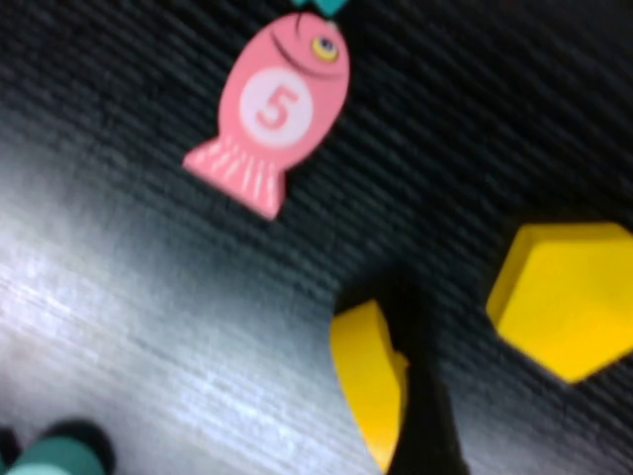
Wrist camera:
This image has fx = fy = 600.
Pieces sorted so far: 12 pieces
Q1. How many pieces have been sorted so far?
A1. So far, 12 pieces have been sorted.

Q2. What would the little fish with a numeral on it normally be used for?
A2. It is normally used as a toy for children, such as for counting or a fishing game.

Q3. Please report the distance between the lens and the point at [61, 130]. In centimeters, please.
A3. around 14.0 centimeters

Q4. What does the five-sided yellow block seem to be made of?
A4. It seems to be made of painted wood or plastic.

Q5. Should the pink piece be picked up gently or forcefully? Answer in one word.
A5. Gently

Q6. Find the real distance, not the image one, between the pentagon at [569, 297] and the point at [29, 454]. In centimeters, please.
A6. around 14.5 centimeters

